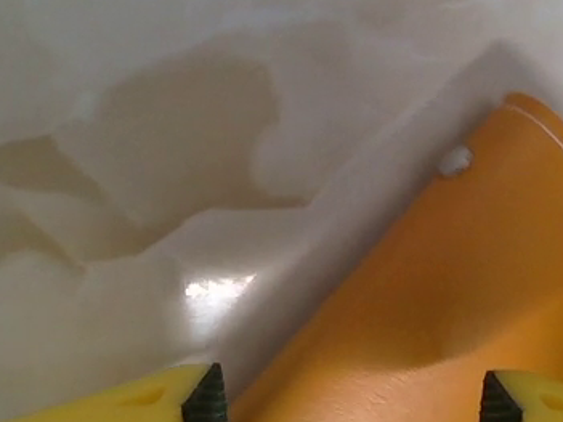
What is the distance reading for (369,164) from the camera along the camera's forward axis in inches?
4.08

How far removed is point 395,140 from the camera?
104 mm

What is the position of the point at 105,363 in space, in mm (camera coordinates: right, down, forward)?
(-26, 23, 101)

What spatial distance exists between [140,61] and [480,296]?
0.07 m

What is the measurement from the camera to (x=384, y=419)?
0.348 ft

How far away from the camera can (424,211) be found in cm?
10.2

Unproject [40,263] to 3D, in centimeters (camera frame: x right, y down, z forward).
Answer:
(-3.3, 0.7, 9.1)

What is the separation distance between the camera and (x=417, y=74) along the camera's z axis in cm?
10.0

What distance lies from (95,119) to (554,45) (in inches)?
3.11

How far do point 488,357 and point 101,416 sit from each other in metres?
0.06

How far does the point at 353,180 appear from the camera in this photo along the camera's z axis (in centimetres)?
10.4

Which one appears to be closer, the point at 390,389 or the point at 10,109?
the point at 10,109

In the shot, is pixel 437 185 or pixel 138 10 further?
pixel 437 185

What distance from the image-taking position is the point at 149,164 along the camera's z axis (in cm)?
9.1

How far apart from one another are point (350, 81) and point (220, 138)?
0.02m

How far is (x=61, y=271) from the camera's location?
0.303 feet

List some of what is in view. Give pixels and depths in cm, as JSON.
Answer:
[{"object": "holder", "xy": [488, 276], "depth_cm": 10.3}]
